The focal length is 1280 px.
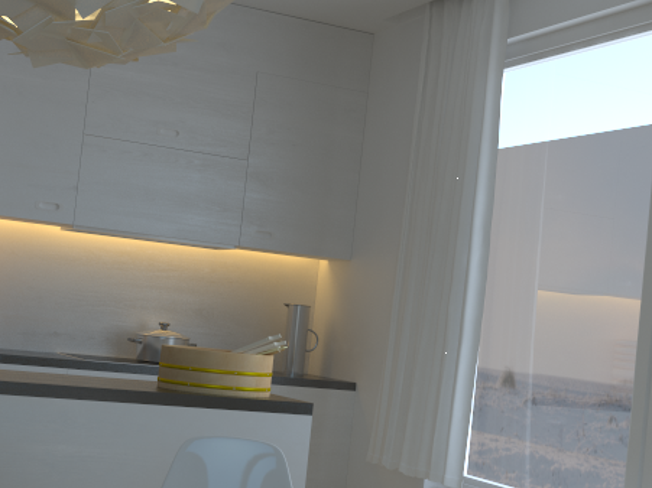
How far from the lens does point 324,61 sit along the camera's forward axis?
637 centimetres

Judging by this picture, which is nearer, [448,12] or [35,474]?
[35,474]

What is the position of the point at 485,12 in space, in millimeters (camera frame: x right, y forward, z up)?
(667, 5368, 971)

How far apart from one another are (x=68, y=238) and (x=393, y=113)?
1682mm

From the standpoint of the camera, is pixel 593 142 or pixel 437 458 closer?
pixel 593 142

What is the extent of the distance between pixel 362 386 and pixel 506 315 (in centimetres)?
114

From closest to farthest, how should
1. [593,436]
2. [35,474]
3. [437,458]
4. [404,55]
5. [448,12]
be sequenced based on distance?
[35,474] → [593,436] → [437,458] → [448,12] → [404,55]

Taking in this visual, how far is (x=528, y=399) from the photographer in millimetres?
4994

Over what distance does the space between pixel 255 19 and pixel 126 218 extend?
1.16 metres

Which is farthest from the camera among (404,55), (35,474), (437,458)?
(404,55)

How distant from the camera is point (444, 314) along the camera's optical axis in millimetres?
5297

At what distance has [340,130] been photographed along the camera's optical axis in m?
6.40

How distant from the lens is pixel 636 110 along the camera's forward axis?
4595 millimetres

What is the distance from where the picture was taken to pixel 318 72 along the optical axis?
6358 mm

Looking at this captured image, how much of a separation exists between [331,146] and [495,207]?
1.24 metres

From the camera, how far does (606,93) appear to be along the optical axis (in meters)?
4.78

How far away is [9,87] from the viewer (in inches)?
226

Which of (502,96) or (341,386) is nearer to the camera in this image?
(502,96)

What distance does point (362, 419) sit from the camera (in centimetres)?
609

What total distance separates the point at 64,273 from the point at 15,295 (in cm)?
25

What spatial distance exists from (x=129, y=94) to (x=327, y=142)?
3.34 feet

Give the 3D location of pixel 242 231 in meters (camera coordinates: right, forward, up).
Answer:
(-0.40, 6.17, 0.06)

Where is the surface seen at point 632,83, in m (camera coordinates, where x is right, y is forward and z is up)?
(1.12, 4.64, 0.59)
